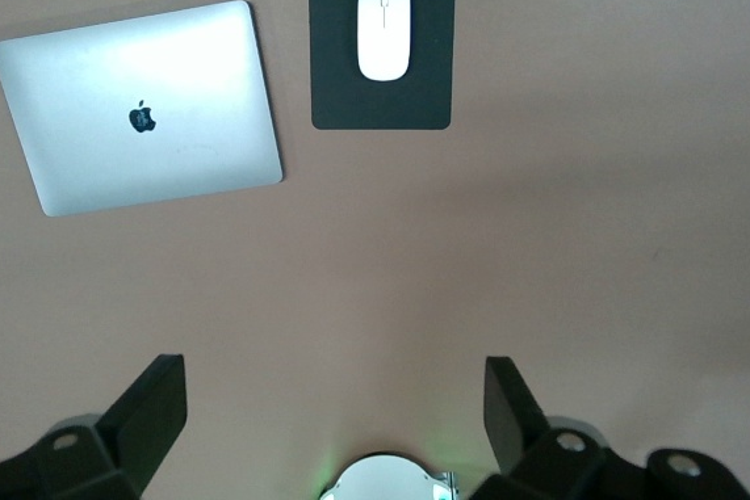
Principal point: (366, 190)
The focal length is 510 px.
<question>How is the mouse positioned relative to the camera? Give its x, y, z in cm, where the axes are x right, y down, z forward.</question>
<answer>[1.9, -20.4, 55.6]</answer>
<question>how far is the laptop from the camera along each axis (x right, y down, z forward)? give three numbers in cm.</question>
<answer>[-26.0, -9.5, 59.4]</answer>
